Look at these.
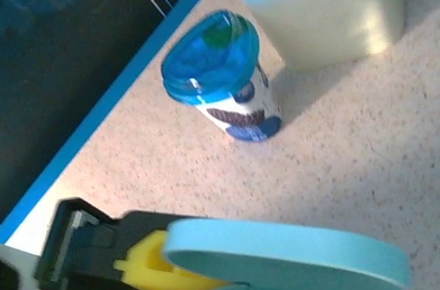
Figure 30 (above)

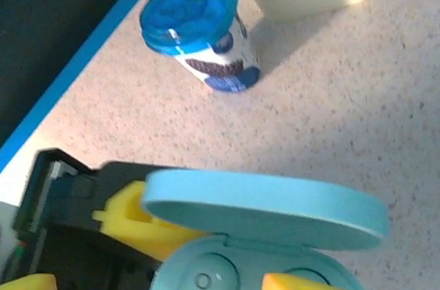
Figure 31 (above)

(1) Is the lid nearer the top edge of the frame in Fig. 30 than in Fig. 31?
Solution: no
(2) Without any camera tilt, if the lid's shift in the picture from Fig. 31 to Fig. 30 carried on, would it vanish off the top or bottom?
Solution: bottom
